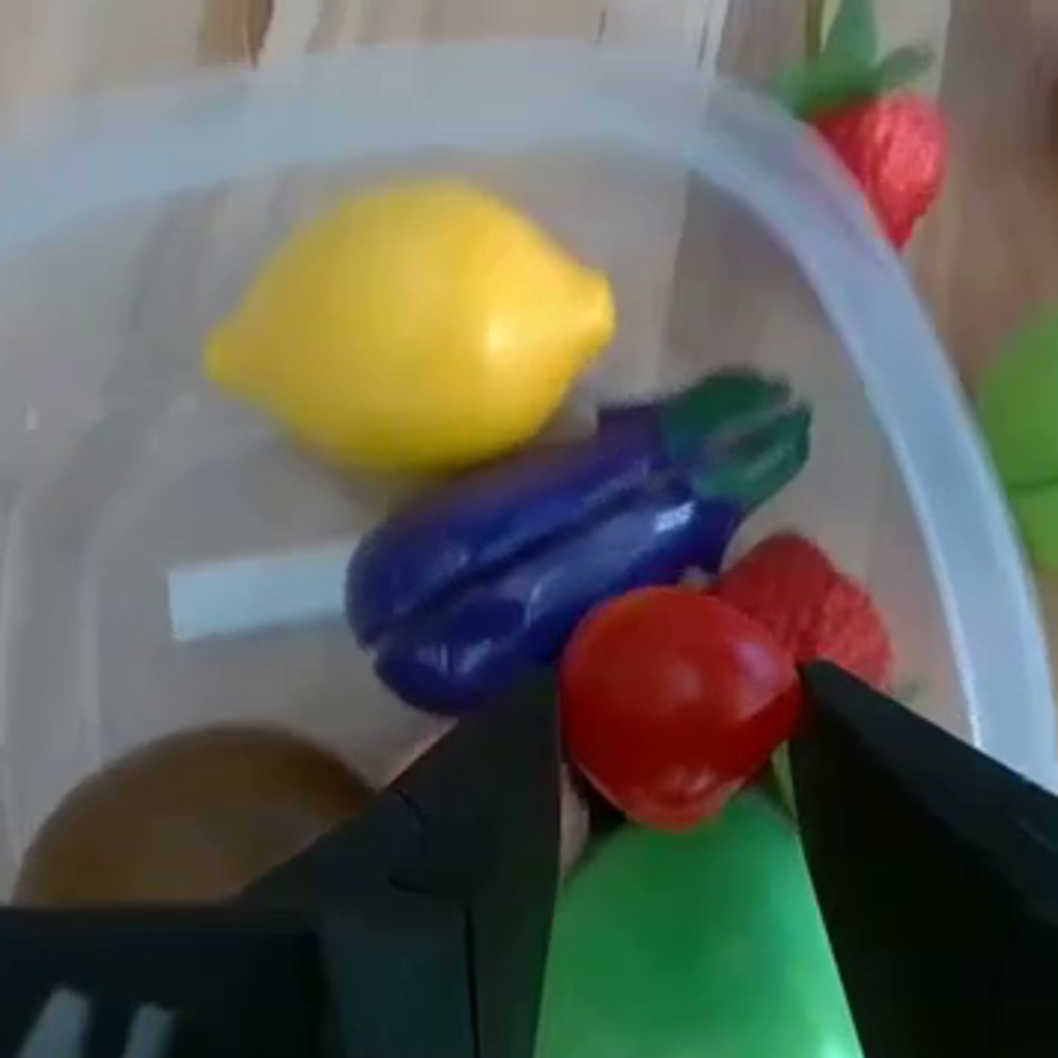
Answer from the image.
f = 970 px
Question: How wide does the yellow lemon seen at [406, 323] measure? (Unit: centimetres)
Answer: about 4.5 cm

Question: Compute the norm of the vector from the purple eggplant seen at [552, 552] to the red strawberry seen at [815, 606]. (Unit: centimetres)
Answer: about 3.6 cm

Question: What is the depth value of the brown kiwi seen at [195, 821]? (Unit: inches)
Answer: about 4.3 in

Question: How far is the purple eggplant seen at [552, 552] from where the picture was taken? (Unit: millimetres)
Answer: about 129 mm

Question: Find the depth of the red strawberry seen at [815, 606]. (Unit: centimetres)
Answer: about 12.8 cm

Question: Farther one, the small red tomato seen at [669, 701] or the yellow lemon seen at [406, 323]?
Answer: the yellow lemon

